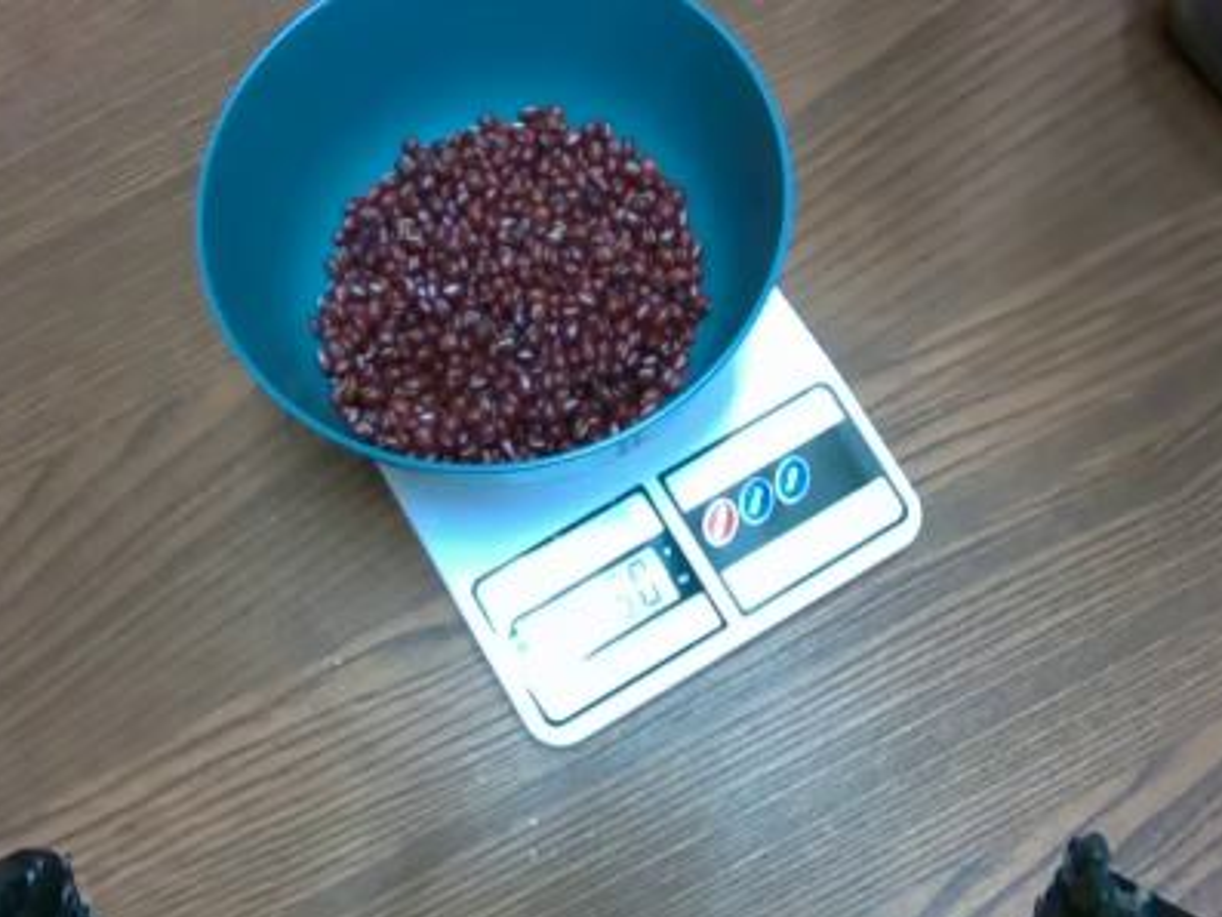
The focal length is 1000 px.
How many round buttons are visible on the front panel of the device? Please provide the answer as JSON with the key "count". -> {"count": 3}
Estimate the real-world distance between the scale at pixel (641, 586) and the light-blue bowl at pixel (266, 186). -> Approx. 17.3 centimetres
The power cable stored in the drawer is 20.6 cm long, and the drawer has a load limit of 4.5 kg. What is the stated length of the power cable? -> 20.6 cm
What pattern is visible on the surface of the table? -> The table surface displays a brown wood-grain pattern with darker streaks.
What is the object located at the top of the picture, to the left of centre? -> It is a blue bowl.
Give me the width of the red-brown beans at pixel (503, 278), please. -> Approx. 13.0 centimetres
